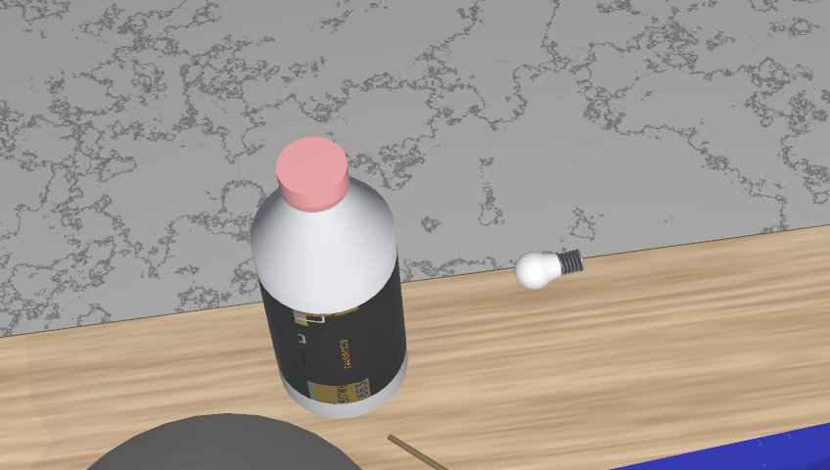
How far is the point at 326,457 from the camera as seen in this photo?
31.68 inches

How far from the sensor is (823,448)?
0.570 m

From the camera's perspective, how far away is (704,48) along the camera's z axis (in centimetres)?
181.2

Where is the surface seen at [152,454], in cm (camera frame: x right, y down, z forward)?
(-12.5, 10.5, 81.1)

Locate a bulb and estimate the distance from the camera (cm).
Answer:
(545,267), 85.5 cm

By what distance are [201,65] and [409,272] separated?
13.85 inches

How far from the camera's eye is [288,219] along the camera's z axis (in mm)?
725

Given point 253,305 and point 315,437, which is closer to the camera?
point 315,437

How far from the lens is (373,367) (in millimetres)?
801

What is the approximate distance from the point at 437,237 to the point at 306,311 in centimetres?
94.7

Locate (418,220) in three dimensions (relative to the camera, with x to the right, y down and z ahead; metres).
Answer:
(0.003, -0.014, 1.706)

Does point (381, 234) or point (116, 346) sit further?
point (116, 346)

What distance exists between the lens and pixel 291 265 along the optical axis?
73.3 cm

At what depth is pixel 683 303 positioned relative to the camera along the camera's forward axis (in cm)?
86.0

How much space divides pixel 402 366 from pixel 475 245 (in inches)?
33.75

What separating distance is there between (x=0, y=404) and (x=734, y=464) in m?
0.417

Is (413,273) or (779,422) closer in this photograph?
(779,422)

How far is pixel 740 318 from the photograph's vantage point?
0.853 meters
